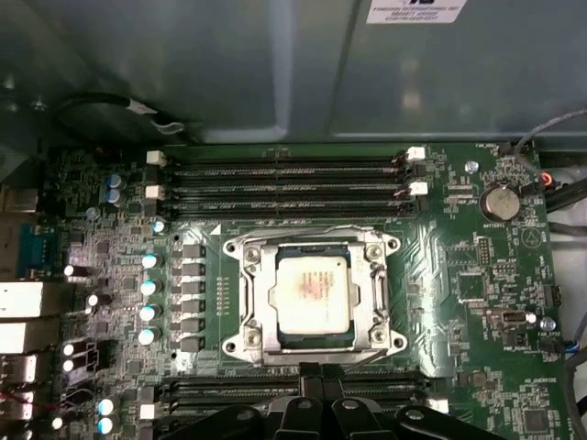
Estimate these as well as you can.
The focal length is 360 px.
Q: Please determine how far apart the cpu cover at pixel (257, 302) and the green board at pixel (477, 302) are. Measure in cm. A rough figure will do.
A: I'd say 13 centimetres.
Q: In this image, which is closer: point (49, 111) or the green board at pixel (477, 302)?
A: Point (49, 111) is nearer.
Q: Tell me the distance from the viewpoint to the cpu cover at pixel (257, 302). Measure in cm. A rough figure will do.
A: Around 20 centimetres.
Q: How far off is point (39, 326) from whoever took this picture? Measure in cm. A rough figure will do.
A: The camera is 19 centimetres from point (39, 326).
